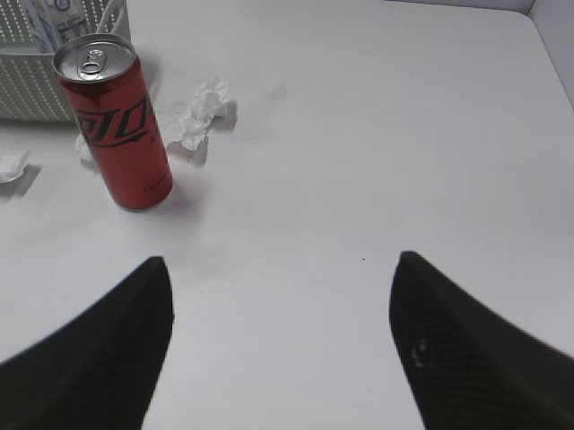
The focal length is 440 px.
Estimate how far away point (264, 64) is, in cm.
52.2
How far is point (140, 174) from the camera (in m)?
0.352
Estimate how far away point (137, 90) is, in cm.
30.2
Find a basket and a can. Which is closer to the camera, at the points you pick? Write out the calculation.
Basket: pixel (30, 93), depth ≈ 40.4 cm
Can: pixel (99, 66), depth ≈ 28.7 cm
Comparison: 28.7 < 40.4
Closer: can
